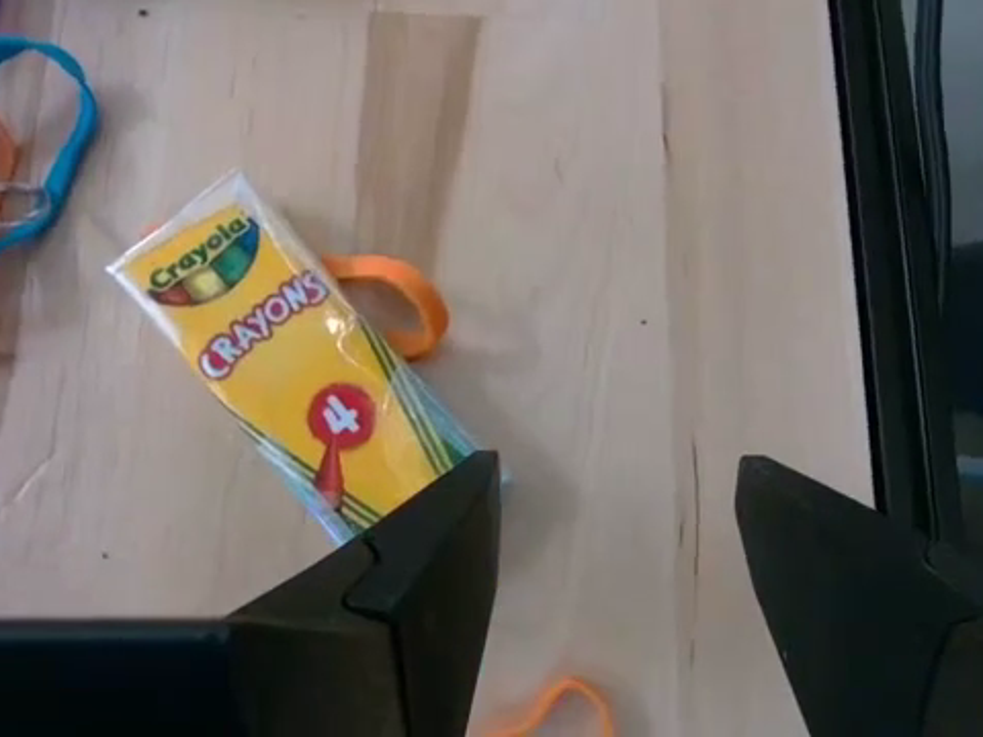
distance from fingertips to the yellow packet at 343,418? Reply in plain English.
6.9 centimeters, roughly.
